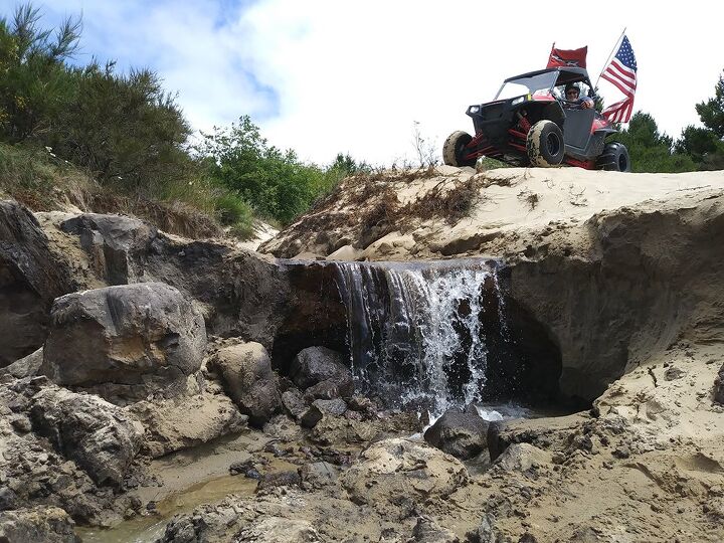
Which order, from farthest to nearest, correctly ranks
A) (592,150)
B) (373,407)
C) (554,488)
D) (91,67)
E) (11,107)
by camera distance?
(592,150), (91,67), (11,107), (373,407), (554,488)

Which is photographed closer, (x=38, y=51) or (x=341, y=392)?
(x=341, y=392)

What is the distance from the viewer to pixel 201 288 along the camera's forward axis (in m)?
5.79

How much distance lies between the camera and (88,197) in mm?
7828

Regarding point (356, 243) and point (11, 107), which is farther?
point (356, 243)

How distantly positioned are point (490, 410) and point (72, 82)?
7.36 meters

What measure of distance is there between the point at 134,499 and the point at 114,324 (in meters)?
1.28

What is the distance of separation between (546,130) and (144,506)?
29.3 feet

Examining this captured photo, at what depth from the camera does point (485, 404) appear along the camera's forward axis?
6527 millimetres

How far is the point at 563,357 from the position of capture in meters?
6.22

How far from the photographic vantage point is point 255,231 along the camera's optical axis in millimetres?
13312

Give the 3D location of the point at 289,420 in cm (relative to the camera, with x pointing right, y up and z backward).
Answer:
(-62, -127, -524)

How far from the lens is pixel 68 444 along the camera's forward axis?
12.2 feet

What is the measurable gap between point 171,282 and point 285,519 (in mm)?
3263

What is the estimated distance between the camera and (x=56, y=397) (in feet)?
12.7

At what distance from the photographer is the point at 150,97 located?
9734mm

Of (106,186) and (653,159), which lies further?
(653,159)

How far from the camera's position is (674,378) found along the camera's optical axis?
4270 mm

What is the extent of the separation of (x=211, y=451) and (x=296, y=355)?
214 cm

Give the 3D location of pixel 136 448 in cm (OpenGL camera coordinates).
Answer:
(-147, -115, -399)

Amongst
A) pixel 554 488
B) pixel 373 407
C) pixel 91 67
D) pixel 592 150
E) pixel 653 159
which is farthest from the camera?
pixel 653 159

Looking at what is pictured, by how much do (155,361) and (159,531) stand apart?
1.51 m

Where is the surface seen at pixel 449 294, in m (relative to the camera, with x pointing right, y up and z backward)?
(0.97, -0.25, -6.76)
